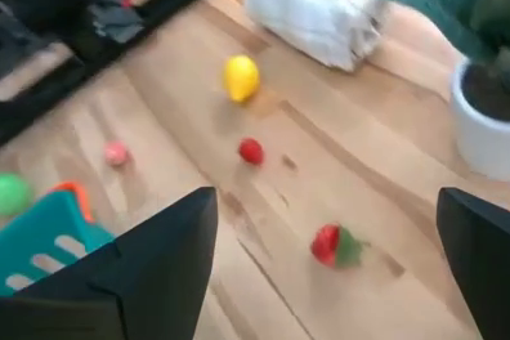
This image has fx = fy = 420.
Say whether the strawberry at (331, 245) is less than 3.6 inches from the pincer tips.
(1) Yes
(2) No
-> 2
